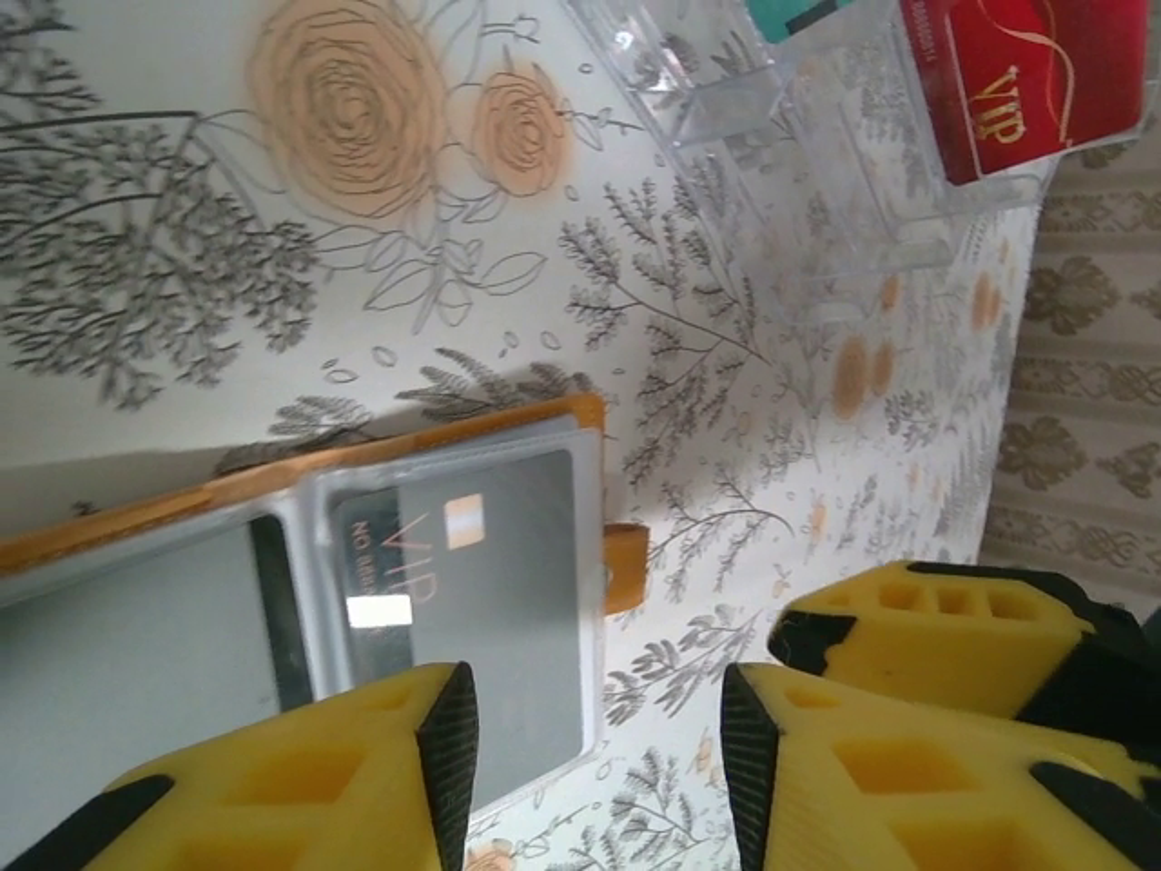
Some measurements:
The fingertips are 2.9 inches off the table.
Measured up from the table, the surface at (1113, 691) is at 4.8 inches.
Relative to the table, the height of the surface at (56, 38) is 0.0 inches.
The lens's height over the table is 5.0 inches.
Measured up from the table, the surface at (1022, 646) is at 4.2 inches.
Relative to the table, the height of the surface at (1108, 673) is 4.8 inches.
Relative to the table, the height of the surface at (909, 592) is 3.2 inches.
